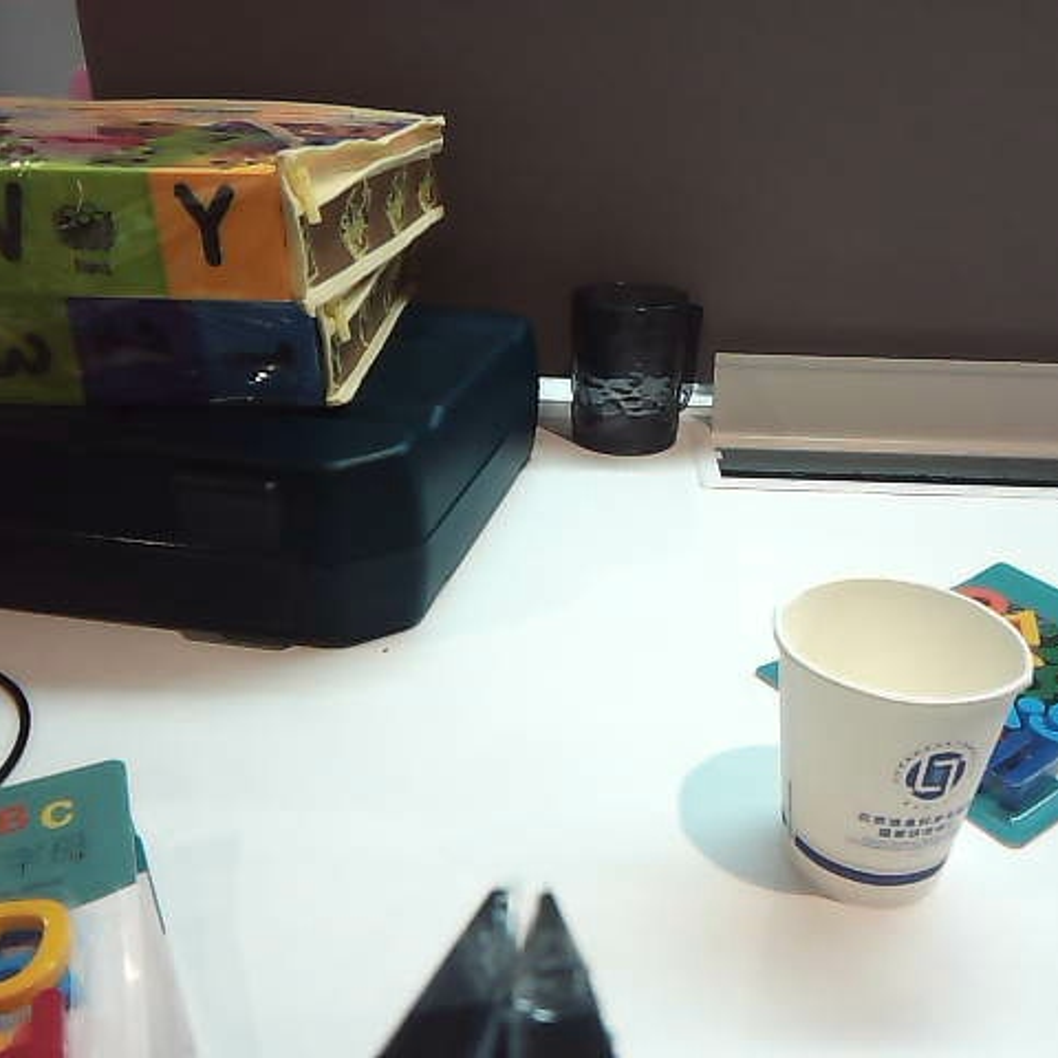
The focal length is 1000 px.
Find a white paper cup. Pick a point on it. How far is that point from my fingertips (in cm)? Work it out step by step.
Where the fingertips would meet: pixel (518, 932), depth ≈ 9.5 cm
White paper cup: pixel (902, 673), depth ≈ 34.0 cm
Ahead = object depth - fingertip depth = 34.0 - 9.5 = 24.5 cm
Right of the fingertips ≈ 10.6 cm
Down from the fingertips ≈ 1.0 cm
Straight-line distance = sqrt(ahead^2 + right^2 + down^2) = sqrt(24.5^2 + 10.6^2 + 1.0^2) = 26.7 cm
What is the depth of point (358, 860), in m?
0.328
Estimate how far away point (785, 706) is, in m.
0.309
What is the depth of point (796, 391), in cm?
69.8
